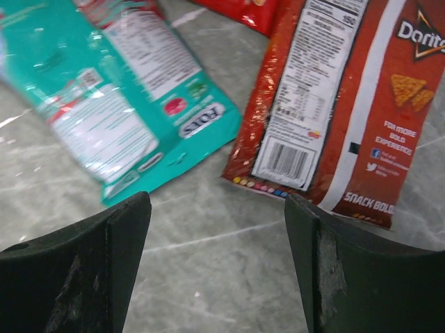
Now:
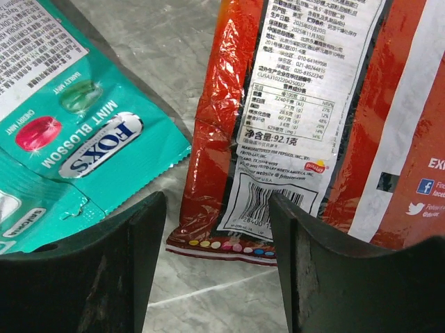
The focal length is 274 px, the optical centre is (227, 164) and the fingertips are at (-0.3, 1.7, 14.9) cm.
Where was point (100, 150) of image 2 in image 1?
[200, 122]
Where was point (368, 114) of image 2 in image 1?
[343, 105]
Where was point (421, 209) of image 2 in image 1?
[374, 168]
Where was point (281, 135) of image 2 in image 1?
[295, 113]
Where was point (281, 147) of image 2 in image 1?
[295, 120]
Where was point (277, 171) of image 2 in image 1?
[293, 134]
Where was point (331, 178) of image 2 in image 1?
[323, 143]
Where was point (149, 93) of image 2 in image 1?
[226, 95]
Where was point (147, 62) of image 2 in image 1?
[225, 79]
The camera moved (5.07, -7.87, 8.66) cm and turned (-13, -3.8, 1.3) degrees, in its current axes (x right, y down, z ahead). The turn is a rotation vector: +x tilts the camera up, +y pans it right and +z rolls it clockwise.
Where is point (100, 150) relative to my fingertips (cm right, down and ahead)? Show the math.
Same point in image 1: (200, 122)
Lens distortion: small
With the camera's turn undone = (200, 122) rotated by (13, 3.8, -1.3) degrees = (215, 56)
Shift in x = 215 - 100 = 115 px
Pixels from centre = 215 - 227 = -12 px
Depth = (focal length * move right - pixels from centre * move ahead) / shift = (274 * 5.07 - (-12) * 8.66) / 115 = (1389.18 - (-103.92)) / 115 = 1493.1 / 115 = 13.0 cm
Right of the camera = (x - centre x) * depth / focal length = (100 - 227) * 13.0 / 274 = -6.0 cm
Down from the camera = (y - centre y) * depth / focal length = (150 - 164) * 13.0 / 274 = -0.7 cm
Offset = (right, down, depth) - fingertips = (-6.0, -0.7, 13.0) - (-0.3, 1.7, 14.9) = (-5.7, -2.4, -1.9) cm
Between the fingers? no
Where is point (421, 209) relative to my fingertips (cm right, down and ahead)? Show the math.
Same point in image 1: (374, 168)
Lens distortion: small
With the camera's turn undone = (374, 168) rotated by (13, 3.8, -1.3) degrees = (402, 100)
Shift in y = 100 - 209 = -109 px
Pixels from centre = 100 - 164 = -64 px
Depth = (focal length * move down - pixels from centre * move ahead) / shift = (274 * (-7.87) - (-64) * 8.66) / (-109) = (-2156.38 - (-554.24)) / (-109) = -1602.14 / (-109) = 14.7 cm
Right of the camera = (x - centre x) * depth / focal length = (421 - 227) * 14.7 / 274 = 10.4 cm
Down from the camera = (y - centre y) * depth / focal length = (209 - 164) * 14.7 / 274 = 2.4 cm
Offset = (right, down, depth) - fingertips = (10.4, 2.4, 14.7) - (-0.3, 1.7, 14.9) = (10.7, 0.7, -0.2) cm
Between the fingers? no
